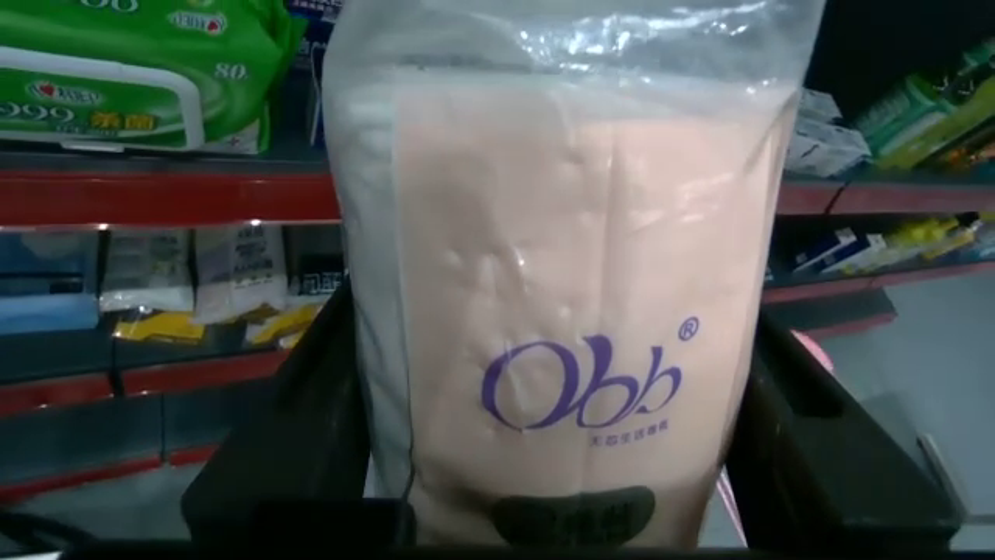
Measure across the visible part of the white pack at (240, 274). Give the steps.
Real size ≈ 11.5 cm
Edge pixels: (198, 274), (285, 274)
Size in pixels = 285 − 198 = 87 px
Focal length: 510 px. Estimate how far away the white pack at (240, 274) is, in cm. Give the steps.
Distance from the camera = focal length × real size ÷ size in pixels = 510 × 11.5 ÷ 87 = 67.4 cm
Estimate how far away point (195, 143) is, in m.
0.31
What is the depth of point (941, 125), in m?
0.68
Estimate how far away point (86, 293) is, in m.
0.60
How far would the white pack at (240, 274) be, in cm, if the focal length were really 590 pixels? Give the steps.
Distance from the camera = focal length × real size ÷ size in pixels = 590 × 11.5 ÷ 87 = 78.0 cm
